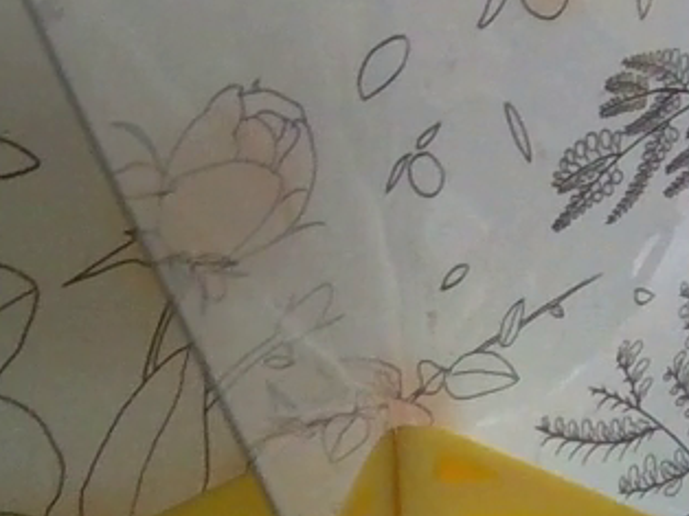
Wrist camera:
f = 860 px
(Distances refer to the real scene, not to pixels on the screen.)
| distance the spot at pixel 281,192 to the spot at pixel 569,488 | 1.5in |
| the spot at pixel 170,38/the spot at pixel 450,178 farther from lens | The spot at pixel 450,178 |
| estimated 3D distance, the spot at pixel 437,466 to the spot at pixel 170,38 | 1.9in |
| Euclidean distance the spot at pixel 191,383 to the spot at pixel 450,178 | 1.5in |
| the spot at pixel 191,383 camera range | 3.5in |
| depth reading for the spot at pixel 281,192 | 3.5in |
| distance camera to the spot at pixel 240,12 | 3.2in |
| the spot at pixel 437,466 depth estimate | 3.3in |
